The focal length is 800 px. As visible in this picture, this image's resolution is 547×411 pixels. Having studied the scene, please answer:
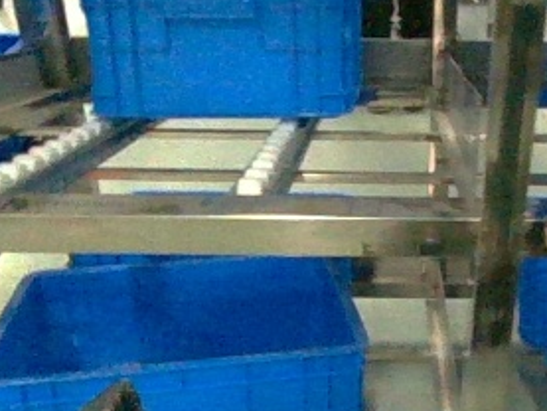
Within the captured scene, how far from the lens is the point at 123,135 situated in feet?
3.453

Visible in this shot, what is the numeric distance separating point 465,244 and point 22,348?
0.621 metres

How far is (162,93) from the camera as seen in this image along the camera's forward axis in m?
1.006

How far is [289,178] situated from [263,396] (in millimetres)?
253

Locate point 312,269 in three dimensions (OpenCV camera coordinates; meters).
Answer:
(0.060, 0.096, 1.196)

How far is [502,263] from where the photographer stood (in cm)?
67.5

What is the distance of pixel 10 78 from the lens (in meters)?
1.213

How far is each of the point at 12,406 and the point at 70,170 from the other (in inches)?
10.10

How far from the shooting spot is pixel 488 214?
65.5 centimetres

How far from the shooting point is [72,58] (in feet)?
4.378

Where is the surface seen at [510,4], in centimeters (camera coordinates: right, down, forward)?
(17.3, -14.8, 57.5)

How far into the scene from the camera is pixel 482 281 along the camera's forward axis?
69.1 cm

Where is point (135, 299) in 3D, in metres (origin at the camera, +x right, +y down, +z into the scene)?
(-0.192, 0.135, 1.183)

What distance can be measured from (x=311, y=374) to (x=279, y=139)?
27.1 cm

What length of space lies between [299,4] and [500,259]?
427mm

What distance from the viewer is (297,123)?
101.0 centimetres

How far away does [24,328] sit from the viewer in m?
1.074
